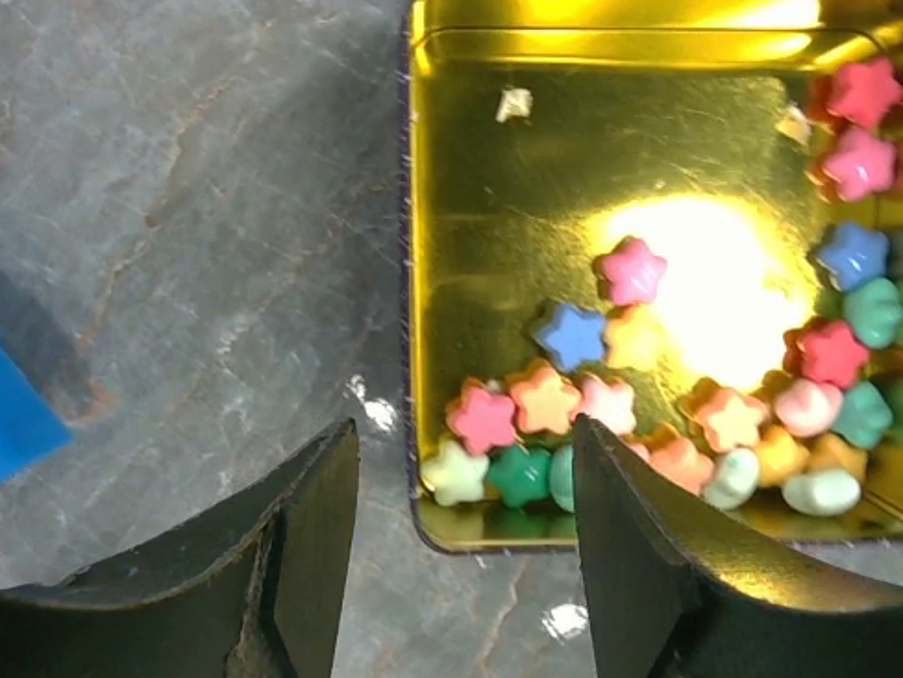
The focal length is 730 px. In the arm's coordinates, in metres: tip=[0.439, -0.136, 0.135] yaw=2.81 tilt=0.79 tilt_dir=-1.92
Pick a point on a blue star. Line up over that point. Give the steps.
Blue star: at (569, 336)
Spot straight below the gripper: (461, 368)
Gap right in the image: about 0.037 m
Gap up in the image: about 0.014 m
Image right, in the arm's axes = (cos(yaw), sin(yaw)) = (cos(2.81), sin(2.81)) = (-0.946, 0.326)
Image up, in the arm's axes = (-sin(yaw), cos(yaw)) = (-0.326, -0.946)
Move = gap right * image right + gap up * image up = 0.037 * (-0.946, 0.326) + 0.014 * (-0.326, -0.946) = (-0.040, -0.001) m
New position = tip + move = (0.439, -0.136) + (-0.040, -0.001) = (0.399, -0.137) m
Distance to move = sqrt((-0.040)^2 + (-0.001)^2) = 0.040 m
Lined up before moving (within 0.02 m)? 0.040 >= 0.02, so no
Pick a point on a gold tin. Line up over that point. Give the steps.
Gold tin: at (655, 136)
Spot straight below the gripper: (461, 368)
Gap right in the image: about 0.069 m
Gap up in the image: about 0.083 m
Image right, in the arm's axes = (cos(yaw), sin(yaw)) = (cos(2.81), sin(2.81)) = (-0.946, 0.326)
Image up, in the arm's axes = (-sin(yaw), cos(yaw)) = (-0.326, -0.946)
Move = gap right * image right + gap up * image up = 0.069 * (-0.946, 0.326) + 0.083 * (-0.326, -0.946) = (-0.092, -0.056) m
New position = tip + move = (0.439, -0.136) + (-0.092, -0.056) = (0.347, -0.192) m
Distance to move = sqrt((-0.092)^2 + (-0.056)^2) = 0.108 m
Lined up before moving (within 0.02 m)? 0.108 >= 0.02, so no
